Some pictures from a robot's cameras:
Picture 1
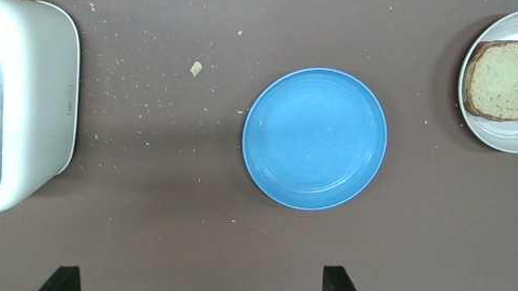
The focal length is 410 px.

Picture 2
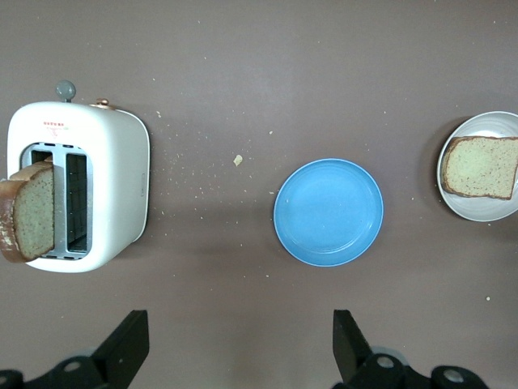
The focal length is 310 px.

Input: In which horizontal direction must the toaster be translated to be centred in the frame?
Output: right
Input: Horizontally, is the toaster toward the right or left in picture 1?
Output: left
